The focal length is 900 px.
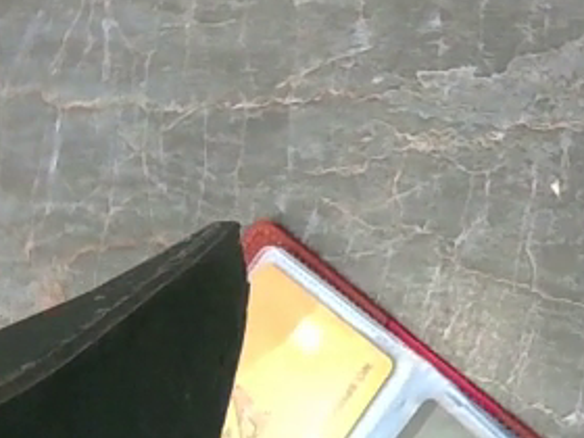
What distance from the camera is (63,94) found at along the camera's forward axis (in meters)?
0.362

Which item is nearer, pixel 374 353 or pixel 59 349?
pixel 59 349

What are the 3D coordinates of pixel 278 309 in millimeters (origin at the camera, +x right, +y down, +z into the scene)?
(-2, 28, 290)

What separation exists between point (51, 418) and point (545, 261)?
0.631 feet

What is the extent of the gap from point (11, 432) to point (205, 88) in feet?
0.824

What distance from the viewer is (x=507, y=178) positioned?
27.2 centimetres

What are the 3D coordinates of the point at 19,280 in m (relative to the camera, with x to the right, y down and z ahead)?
(-0.092, 0.020, 0.353)

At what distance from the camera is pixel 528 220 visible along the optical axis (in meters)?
0.267

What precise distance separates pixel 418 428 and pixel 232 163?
11.3 centimetres

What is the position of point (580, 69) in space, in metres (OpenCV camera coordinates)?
(0.089, -0.046, 0.267)

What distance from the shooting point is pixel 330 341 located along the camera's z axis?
0.920 ft

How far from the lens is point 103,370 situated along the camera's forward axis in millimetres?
106

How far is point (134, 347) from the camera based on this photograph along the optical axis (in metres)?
0.113

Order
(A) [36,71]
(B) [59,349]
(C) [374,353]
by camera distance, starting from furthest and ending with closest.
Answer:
(A) [36,71], (C) [374,353], (B) [59,349]

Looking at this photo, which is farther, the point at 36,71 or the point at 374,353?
the point at 36,71

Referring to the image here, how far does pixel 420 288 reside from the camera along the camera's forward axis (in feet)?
0.918

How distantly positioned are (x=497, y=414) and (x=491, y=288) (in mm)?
36

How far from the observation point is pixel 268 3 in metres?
0.327

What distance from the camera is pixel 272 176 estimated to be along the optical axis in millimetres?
312

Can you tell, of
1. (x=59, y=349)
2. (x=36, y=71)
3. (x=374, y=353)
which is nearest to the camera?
(x=59, y=349)

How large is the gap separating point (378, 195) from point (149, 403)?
0.182 m

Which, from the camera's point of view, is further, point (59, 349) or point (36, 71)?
point (36, 71)

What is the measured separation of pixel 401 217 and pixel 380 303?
0.090 feet
